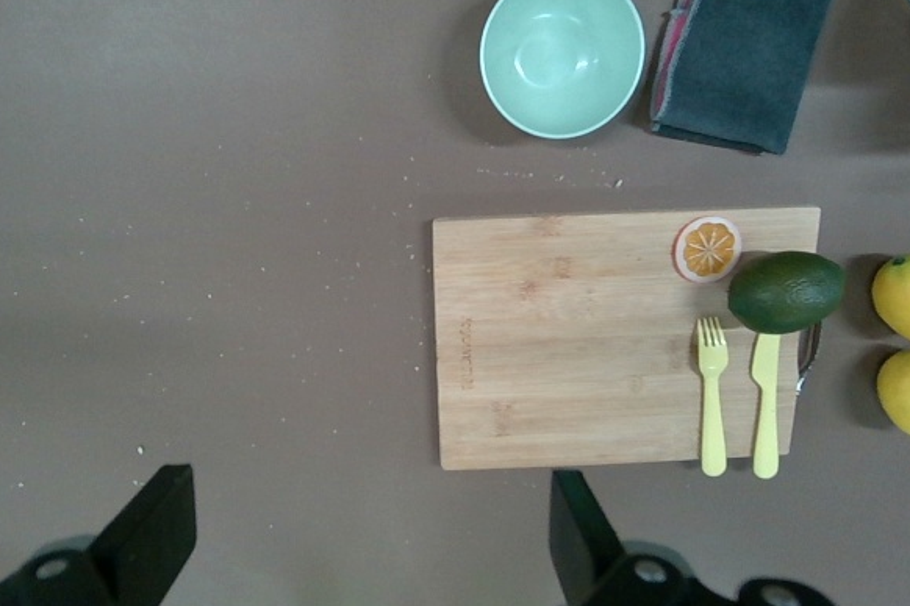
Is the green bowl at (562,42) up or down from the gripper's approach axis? up
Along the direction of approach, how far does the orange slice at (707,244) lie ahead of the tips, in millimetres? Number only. 349
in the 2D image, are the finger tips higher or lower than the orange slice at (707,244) lower
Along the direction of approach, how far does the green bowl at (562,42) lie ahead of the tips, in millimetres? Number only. 335
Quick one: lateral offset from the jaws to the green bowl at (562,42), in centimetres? right by 12.7
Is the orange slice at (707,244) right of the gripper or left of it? right
